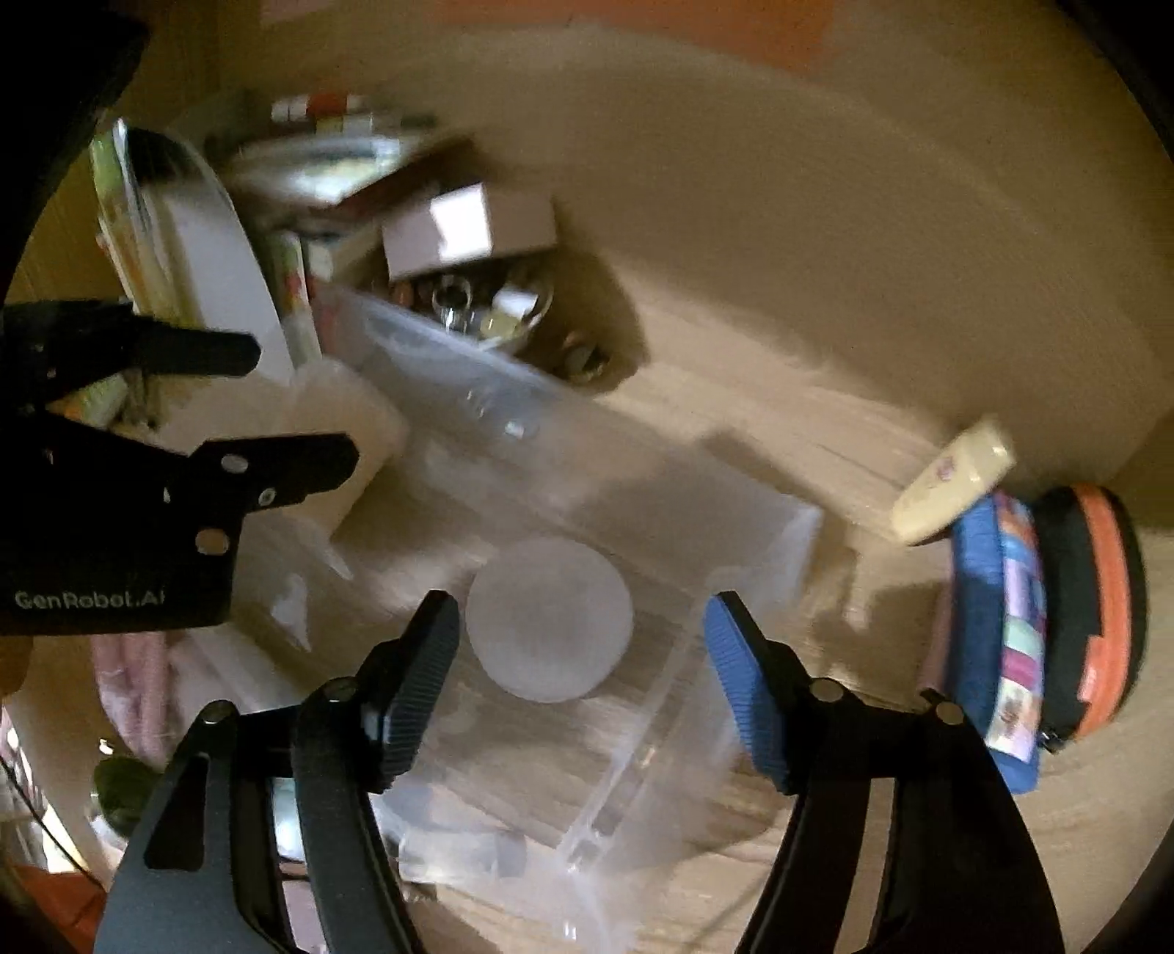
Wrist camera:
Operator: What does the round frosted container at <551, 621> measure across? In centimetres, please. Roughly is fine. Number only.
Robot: 7
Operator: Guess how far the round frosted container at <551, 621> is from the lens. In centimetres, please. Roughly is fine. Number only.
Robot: 17
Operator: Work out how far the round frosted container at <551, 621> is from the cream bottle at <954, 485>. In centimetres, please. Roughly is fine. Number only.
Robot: 24
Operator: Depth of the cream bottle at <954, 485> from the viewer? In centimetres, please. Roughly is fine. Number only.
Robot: 20
